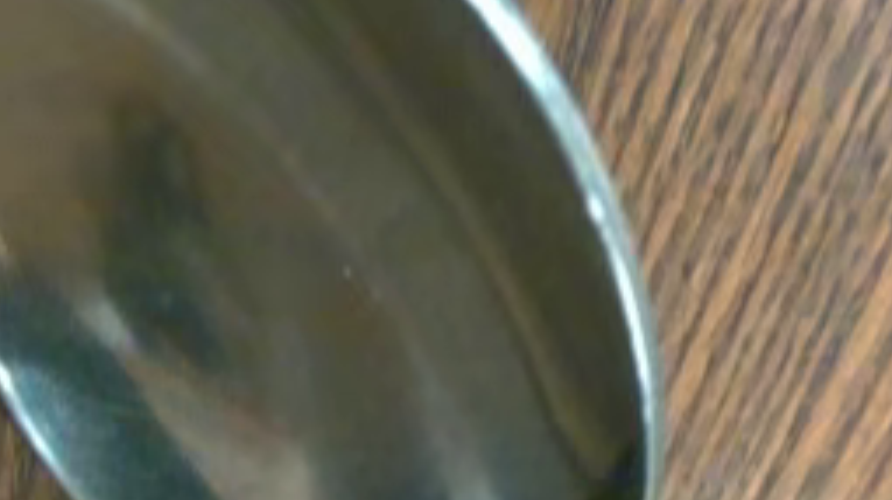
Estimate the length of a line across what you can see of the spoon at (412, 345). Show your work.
Actual size ≈ 4.2 cm
Opposite edges: (30, 435), (643, 291)
Size in the image = √((643 - 30)² + (435 - 291)²) = 630 px
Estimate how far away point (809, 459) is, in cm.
7.4
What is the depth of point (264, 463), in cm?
7.6
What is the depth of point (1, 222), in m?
0.070
